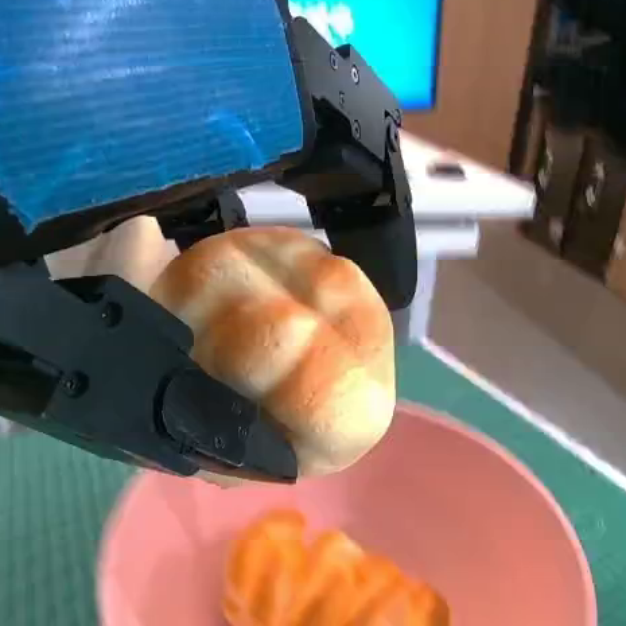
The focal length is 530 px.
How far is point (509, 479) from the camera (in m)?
0.27
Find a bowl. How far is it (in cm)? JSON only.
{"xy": [498, 505], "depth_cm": 26.9}
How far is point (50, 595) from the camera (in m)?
0.28
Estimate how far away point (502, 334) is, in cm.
215.2
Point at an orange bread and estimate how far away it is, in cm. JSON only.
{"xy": [331, 586], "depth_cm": 22.5}
